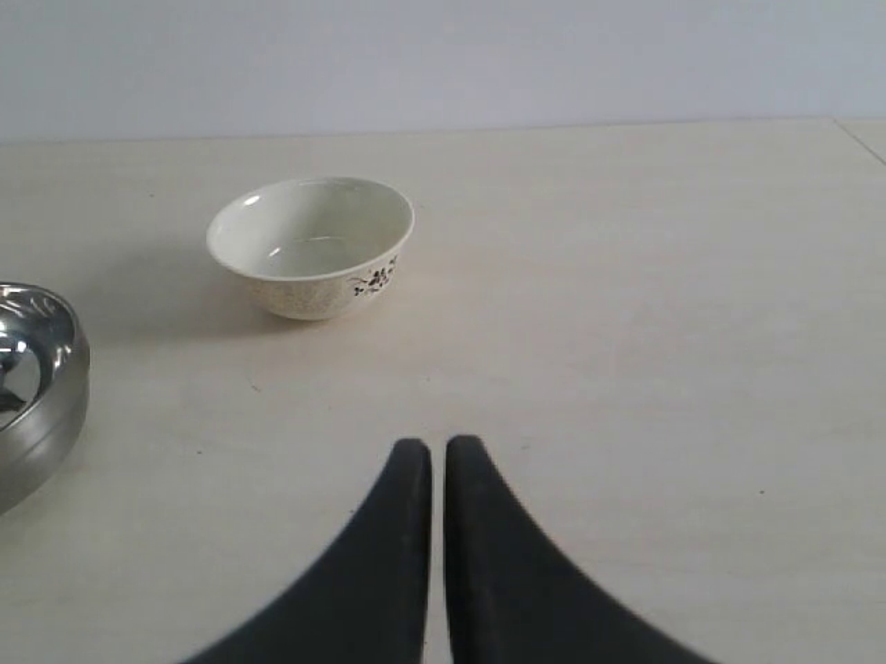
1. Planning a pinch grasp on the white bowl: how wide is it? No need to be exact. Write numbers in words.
one hundred ten millimetres
